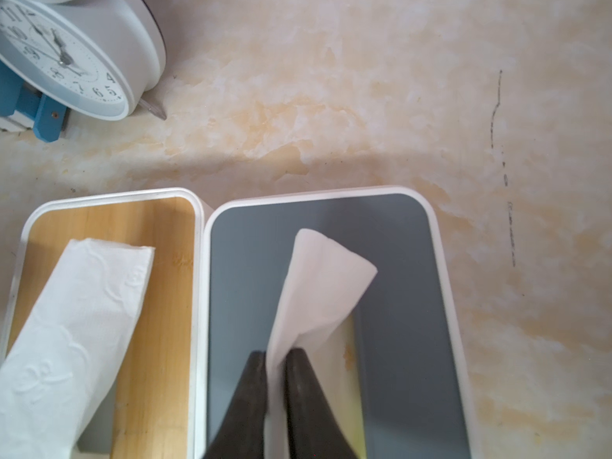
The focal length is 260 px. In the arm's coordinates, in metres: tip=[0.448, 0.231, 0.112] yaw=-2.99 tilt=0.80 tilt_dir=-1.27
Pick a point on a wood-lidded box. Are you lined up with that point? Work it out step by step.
Wood-lidded box: pixel (175, 335)
Going straight down, the gripper lands at: (275, 371)
Offset right in the image ≈ -0.057 m
Offset up in the image ≈ 0.008 m
Image right, in the arm's axes = (cos(yaw), sin(yaw)) = (cos(-2.99), sin(-2.99)) = (-0.989, -0.151)
Image up, in the arm's axes = (-sin(yaw), cos(yaw)) = (0.151, -0.989)
Move = offset right · image right + offset up · image up = -0.057 · (-0.989, -0.151) + 0.008 · (0.151, -0.989) = (0.058, 0.001) m
Goal = tip + move = (0.448, 0.231) + (0.058, 0.001) = (0.506, 0.232) m
Length of the move = √(0.058² + 0.001²) = 0.058 m
Lined up (within 0.02 m)? 0.058 ≥ 0.02, so no
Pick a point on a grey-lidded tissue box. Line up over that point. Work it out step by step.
Grey-lidded tissue box: pixel (403, 275)
Going straight down, the gripper lands at: (275, 371)
Offset right in the image ≈ 0.058 m
Offset up in the image ≈ 0.036 m
Image right, in the arm's axes = (cos(yaw), sin(yaw)) = (cos(-2.99), sin(-2.99)) = (-0.989, -0.151)
Image up, in the arm's axes = (-sin(yaw), cos(yaw)) = (0.151, -0.989)
Move = offset right · image right + offset up · image up = 0.058 · (-0.989, -0.151) + 0.036 · (0.151, -0.989) = (-0.052, -0.044) m
Goal = tip + move = (0.448, 0.231) + (-0.052, -0.044) = (0.396, 0.187) m
Length of the move = √((-0.052)² + (-0.044)²) = 0.068 m
Lined up already (within 0.02 m)? 0.068 ≥ 0.02, so no
